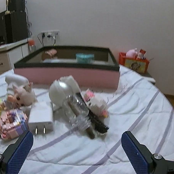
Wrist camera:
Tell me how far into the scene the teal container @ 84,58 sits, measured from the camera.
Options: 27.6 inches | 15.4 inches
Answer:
15.4 inches
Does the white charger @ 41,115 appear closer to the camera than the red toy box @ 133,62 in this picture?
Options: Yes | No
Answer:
Yes
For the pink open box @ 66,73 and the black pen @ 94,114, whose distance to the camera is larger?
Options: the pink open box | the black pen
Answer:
the pink open box
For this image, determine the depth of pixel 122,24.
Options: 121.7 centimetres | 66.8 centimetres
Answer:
121.7 centimetres
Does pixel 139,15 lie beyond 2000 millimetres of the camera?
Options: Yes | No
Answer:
No
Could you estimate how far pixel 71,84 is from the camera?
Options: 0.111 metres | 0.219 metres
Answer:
0.219 metres
